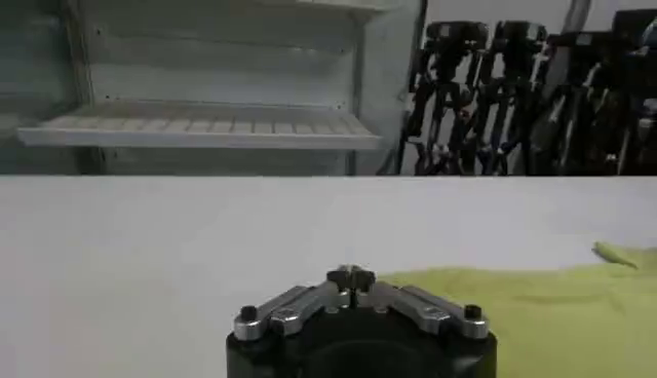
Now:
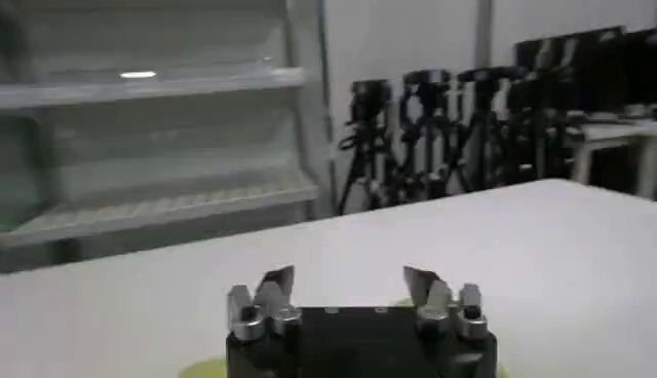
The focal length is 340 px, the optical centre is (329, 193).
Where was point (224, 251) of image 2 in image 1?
[293, 194]
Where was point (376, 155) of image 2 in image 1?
[444, 113]
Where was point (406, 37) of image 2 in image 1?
out of view
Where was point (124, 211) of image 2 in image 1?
[157, 126]
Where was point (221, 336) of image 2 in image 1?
hidden
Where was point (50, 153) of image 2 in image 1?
[80, 46]
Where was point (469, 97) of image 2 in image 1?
[559, 65]
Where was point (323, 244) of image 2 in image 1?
[423, 209]
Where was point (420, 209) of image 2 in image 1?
[530, 185]
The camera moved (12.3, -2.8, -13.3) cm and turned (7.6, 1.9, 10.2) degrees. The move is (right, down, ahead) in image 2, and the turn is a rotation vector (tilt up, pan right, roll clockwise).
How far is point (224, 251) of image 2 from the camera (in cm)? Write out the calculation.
Match in image 1: (293, 194)
Lens distortion: small
Without the rotation = (293, 194) rotated by (-7.6, -1.9, -10.2) degrees = (286, 247)
Parallax in x = 286 − 224 = 62 px
Pixels from centre = 286 − 329 = -43 px
Depth = (focal length × move right − pixels from centre × move ahead) / parallax = (340 × 12.3 − (-43) × (-13.3)) / 62 = (4182 − 571.9) / 62 = 3610.1 / 62 = 58.2 cm
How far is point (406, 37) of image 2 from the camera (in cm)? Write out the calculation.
Match in image 1: out of view, so can't triangulate
Depth by eye ≈ 168.4 cm
